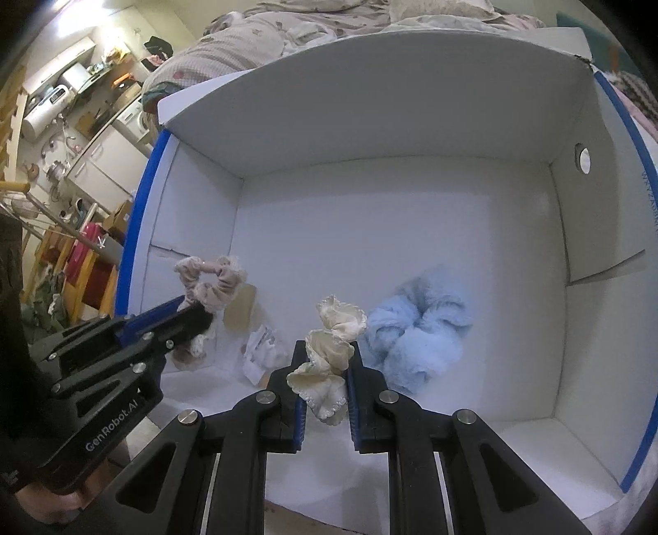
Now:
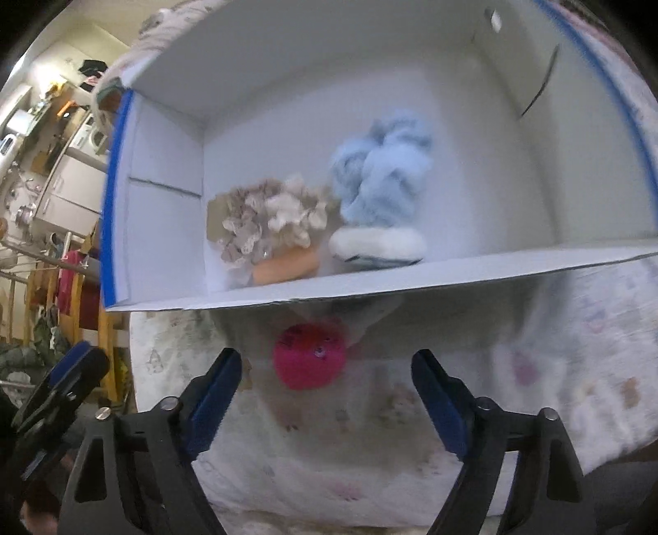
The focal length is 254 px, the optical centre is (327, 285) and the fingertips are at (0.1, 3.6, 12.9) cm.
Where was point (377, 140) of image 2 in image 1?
[417, 308]
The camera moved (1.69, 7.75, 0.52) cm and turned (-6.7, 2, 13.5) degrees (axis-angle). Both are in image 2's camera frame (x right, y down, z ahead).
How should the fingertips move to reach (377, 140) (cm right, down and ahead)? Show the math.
Same point in image 1: (417, 308)
Lens distortion: too large to triangulate
Depth by eye ≈ 13.9 cm
Right of the camera ≈ 3.2 cm
Down from the camera ≈ -9.2 cm
From the fingertips = (right, down, depth) - fingertips = (3.2, -9.2, 13.9) - (0.1, 3.6, 12.9) = (3.1, -12.8, 1.0) cm
Between the fingers? no
